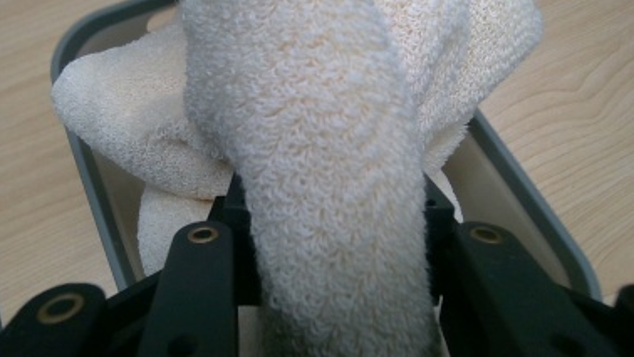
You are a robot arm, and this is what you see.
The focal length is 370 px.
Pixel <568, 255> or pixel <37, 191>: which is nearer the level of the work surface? Pixel <37, 191>.
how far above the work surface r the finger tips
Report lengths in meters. 0.151 metres.
